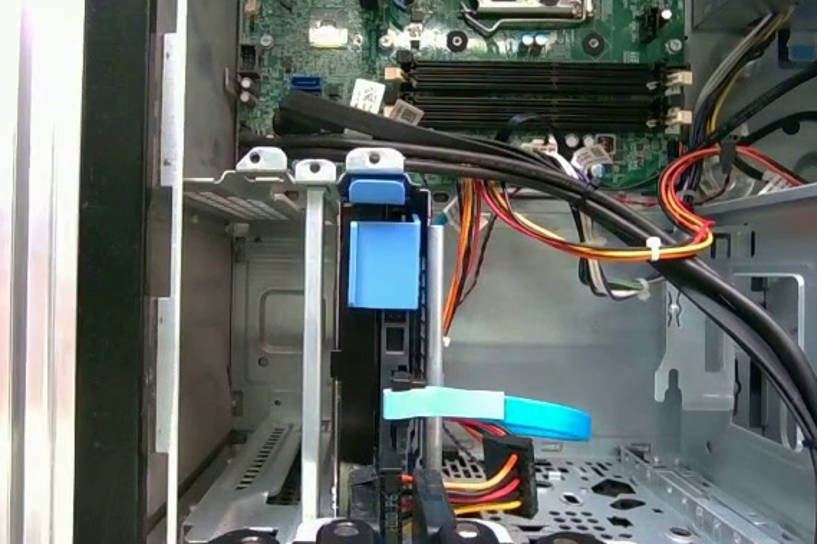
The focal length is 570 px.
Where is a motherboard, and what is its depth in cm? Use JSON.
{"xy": [526, 26], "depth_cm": 31.0}
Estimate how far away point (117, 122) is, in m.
0.155
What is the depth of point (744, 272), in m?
0.258
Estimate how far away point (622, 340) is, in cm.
32.2
